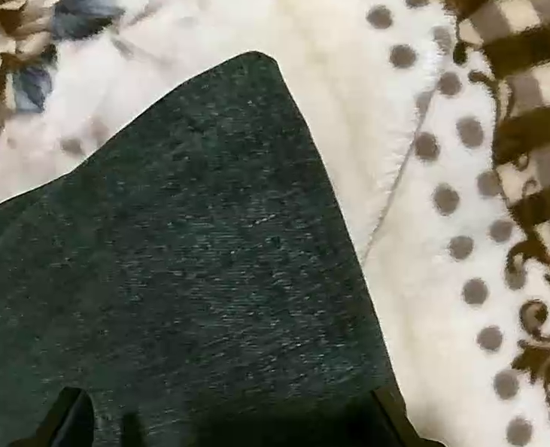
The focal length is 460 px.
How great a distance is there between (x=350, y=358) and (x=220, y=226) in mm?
57

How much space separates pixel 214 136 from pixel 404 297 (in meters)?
0.099

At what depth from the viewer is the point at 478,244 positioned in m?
0.178

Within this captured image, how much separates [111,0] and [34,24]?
0.055 m

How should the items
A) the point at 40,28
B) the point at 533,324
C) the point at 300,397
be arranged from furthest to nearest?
the point at 40,28 → the point at 533,324 → the point at 300,397

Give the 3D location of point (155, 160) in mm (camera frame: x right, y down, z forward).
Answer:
(-39, -21, 148)

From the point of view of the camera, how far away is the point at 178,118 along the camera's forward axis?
0.481 ft

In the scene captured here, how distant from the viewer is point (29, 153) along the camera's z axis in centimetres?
20.7

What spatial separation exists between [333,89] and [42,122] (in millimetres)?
143

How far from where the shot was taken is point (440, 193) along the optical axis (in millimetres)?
177

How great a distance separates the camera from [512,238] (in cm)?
17.5

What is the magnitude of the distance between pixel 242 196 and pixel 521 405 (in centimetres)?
14.2

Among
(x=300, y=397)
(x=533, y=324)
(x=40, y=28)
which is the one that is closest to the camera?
(x=300, y=397)

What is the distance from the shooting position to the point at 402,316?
18.1 centimetres

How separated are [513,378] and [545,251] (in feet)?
0.179

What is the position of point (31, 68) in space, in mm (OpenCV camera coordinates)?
(-131, -89, 219)

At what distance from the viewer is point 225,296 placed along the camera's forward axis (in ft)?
0.469

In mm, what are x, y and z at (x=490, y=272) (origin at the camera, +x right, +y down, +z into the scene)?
(90, 18, 176)

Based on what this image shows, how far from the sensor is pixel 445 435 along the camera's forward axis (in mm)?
168

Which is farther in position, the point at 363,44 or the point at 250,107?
the point at 363,44

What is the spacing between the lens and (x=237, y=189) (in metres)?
0.142

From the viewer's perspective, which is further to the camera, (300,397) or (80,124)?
(80,124)

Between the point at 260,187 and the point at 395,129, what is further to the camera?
the point at 395,129
